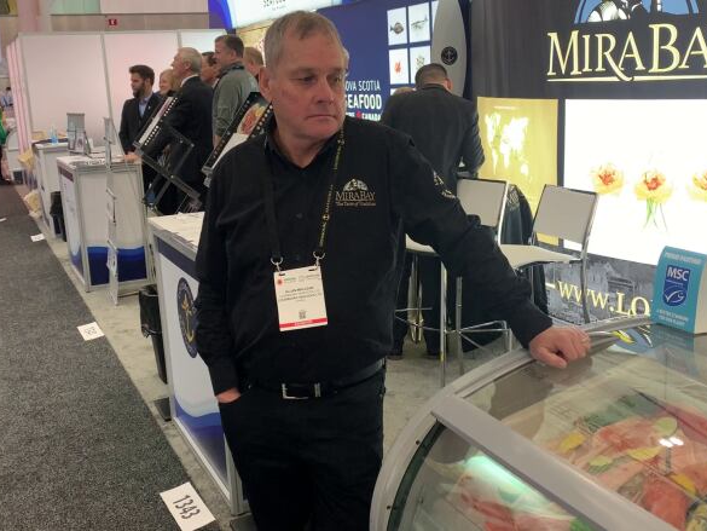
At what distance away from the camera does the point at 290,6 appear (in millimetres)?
7545

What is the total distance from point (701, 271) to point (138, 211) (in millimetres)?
4746

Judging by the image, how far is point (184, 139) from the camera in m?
3.78

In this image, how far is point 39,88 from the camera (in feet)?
31.5

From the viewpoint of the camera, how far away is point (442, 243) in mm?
1537

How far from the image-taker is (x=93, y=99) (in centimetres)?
993

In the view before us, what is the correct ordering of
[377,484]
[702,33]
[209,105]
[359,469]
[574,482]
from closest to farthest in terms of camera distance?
[574,482] → [377,484] → [359,469] → [702,33] → [209,105]

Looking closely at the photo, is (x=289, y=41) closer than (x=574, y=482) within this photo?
No

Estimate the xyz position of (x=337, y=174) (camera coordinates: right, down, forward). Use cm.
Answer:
(-3, -18, 149)

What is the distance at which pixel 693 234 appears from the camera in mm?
3623

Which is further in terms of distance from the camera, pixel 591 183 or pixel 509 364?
pixel 591 183

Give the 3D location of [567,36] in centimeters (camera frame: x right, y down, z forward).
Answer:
(120, -128, 409)

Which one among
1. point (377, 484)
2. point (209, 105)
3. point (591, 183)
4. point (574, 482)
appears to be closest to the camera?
point (574, 482)

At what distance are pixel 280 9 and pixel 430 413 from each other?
23.3 ft

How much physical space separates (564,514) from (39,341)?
4278mm

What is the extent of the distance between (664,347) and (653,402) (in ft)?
0.51

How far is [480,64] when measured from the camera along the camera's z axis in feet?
15.7

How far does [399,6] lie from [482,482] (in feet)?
15.8

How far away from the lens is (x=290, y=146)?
151 centimetres

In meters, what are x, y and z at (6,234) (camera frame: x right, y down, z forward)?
(-3.90, -0.35, 8.31)

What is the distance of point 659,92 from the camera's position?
143 inches

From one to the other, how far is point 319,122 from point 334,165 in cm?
10

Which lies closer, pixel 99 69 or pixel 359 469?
pixel 359 469
